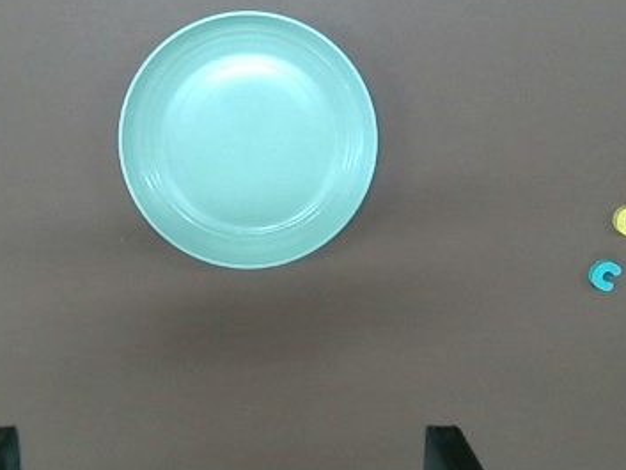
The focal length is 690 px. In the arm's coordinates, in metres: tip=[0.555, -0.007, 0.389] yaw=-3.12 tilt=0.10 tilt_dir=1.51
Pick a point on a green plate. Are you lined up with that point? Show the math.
Green plate: pixel (249, 141)
Spot straight below the gripper: (259, 167)
Error right in the image ≈ -0.008 m
Error up in the image ≈ 0.021 m
Image right, in the arm's axes = (cos(yaw), sin(yaw)) = (cos(-3.12), sin(-3.12)) = (-1.000, -0.022)
Image up, in the arm's axes = (-sin(yaw), cos(yaw)) = (0.022, -1.000)
Move = error right × image right + error up × image up = -0.008 × (-1.000, -0.022) + 0.021 × (0.022, -1.000) = (0.008, -0.021) m
Target = tip + move = (0.555, -0.007) + (0.008, -0.021) = (0.563, -0.028) m
Length of the move = √(0.008² + (-0.021)²) = 0.022 m
Lined up (within 0.02 m)? 0.022 ≥ 0.02, so no
